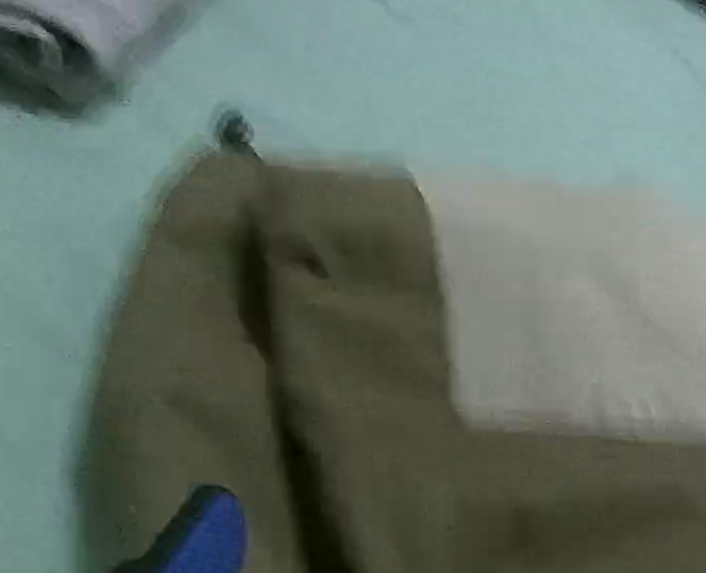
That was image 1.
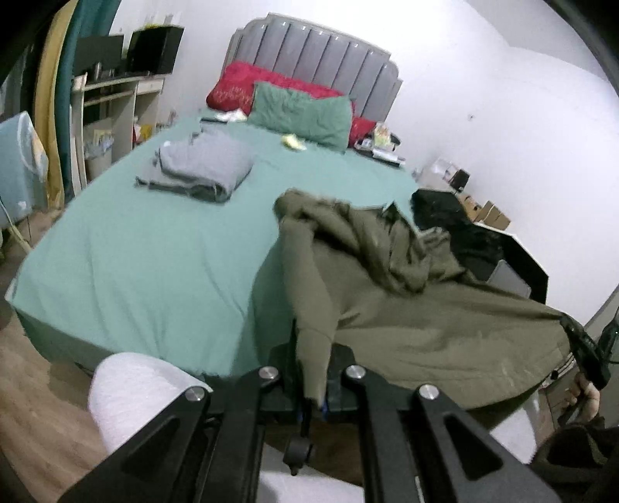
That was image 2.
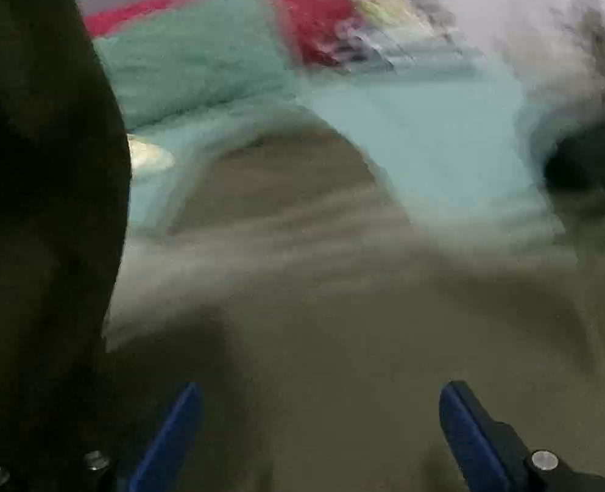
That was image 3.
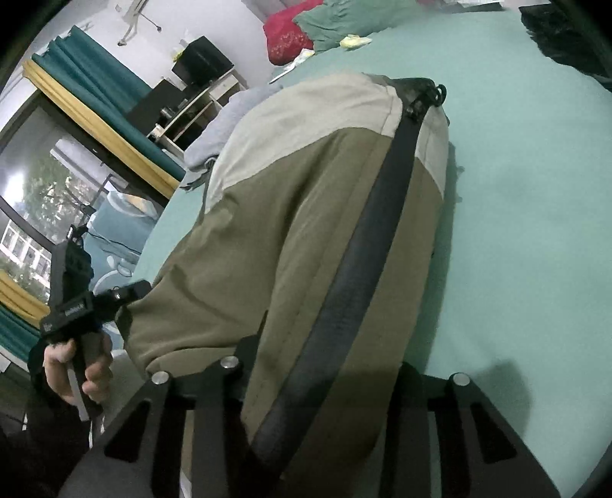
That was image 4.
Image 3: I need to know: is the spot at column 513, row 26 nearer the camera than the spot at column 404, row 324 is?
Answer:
no
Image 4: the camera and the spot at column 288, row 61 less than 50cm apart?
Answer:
no
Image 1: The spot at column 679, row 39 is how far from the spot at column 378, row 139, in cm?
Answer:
~81.1cm
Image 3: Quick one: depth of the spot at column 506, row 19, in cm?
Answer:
It's about 154.4cm away.
